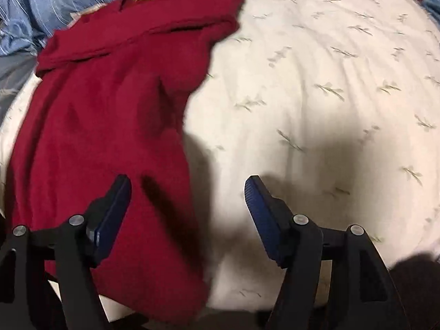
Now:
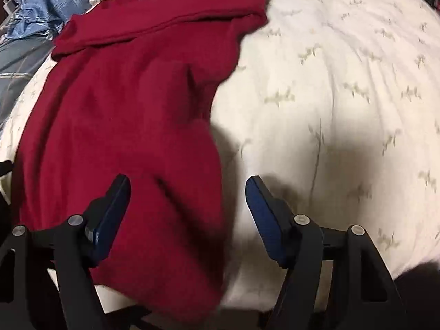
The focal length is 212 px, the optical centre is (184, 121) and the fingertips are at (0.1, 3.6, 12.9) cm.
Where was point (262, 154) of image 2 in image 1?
[233, 160]
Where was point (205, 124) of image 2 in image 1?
[178, 133]
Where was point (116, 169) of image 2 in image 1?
[98, 179]
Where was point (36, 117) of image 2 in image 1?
[24, 133]
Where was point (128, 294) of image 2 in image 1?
[116, 296]
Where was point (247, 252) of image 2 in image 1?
[227, 254]
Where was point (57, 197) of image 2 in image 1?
[46, 207]
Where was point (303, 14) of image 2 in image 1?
[275, 16]
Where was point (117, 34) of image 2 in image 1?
[97, 48]
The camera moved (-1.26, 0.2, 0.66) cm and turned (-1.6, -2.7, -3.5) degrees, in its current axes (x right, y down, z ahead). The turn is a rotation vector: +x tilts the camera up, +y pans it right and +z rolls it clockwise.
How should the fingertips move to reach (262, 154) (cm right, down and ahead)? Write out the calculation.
In image 1: (233, 160)
Lens distortion: too large to triangulate
Estimated depth ≈ 13.1 cm
Right of the camera ≈ 5.1 cm
Down from the camera ≈ 2.2 cm
From the fingertips = (right, down, depth) - fingertips = (5.1, 2.2, 13.1) - (0.1, 3.6, 12.9) = (5.0, -1.4, 0.2) cm
Between the fingers? maybe
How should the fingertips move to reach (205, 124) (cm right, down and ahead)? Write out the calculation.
In image 1: (178, 133)
Lens distortion: small
Corrected for the turn = (178, 133) rotated by (1.6, 2.7, 3.5) degrees = (187, 127)
Shift in x = 187 - 205 = -18 px
Pixels from centre = 187 - 184 = 3 px
Depth = (focal length * move right - pixels from centre * move ahead) / shift = (212 * (-1.26) - 3 * 0.66) / (-18) = (-267.12 - 1.98) / (-18) = -269.1 / (-18) = 15.0 cm
Right of the camera = (x - centre x) * depth / focal length = (205 - 184) * 15.0 / 212 = 1.5 cm
Down from the camera = (y - centre y) * depth / focal length = (124 - 121) * 15.0 / 212 = 0.2 cm
From the fingertips = (right, down, depth) - fingertips = (1.5, 0.2, 15.0) - (0.1, 3.6, 12.9) = (1.4, -3.4, 2.1) cm
Between the fingers? no
